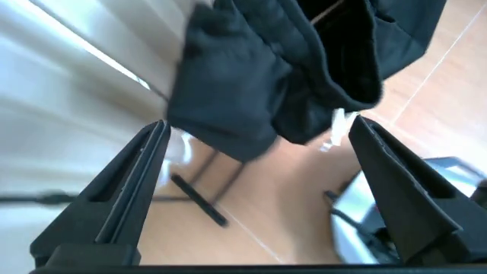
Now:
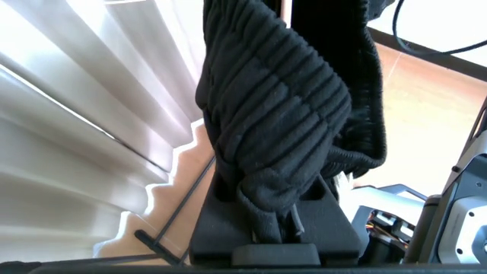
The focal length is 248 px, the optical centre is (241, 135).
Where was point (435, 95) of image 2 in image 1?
out of view
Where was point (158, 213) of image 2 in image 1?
[193, 162]
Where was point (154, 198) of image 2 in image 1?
[191, 148]
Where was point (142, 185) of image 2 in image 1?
[178, 134]
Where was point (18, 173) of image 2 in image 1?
[65, 117]
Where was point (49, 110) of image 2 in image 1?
[86, 59]
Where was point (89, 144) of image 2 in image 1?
[125, 94]
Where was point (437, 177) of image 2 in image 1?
out of view
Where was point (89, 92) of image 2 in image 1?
[122, 41]
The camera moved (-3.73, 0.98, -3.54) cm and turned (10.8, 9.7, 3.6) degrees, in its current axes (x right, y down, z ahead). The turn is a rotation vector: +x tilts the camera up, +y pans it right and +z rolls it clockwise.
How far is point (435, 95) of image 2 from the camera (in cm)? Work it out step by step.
Same point in image 1: out of view, so can't triangulate
Depth by eye ≈ 141.7 cm
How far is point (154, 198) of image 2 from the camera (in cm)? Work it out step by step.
Same point in image 1: (191, 148)
Lens distortion: small
Corrected for the turn = (191, 148) rotated by (-10.8, -9.7, -3.6) degrees = (145, 203)
Shift in x = 145 − 154 = -9 px, too small to triangulate
Depth by eye ≈ 134.7 cm
